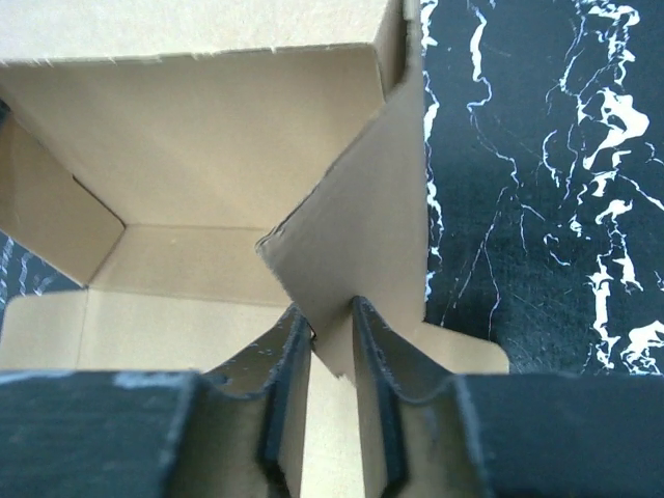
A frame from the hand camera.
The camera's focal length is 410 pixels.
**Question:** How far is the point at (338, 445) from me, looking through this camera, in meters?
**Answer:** About 0.256m.

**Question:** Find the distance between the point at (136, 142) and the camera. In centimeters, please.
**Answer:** About 23.4cm.

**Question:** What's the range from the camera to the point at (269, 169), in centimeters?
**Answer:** About 23.6cm.

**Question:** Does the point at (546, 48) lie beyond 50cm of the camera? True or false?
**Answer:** False.

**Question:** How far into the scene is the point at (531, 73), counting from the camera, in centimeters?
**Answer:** About 28.5cm.

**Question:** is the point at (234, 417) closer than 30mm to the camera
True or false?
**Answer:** False.

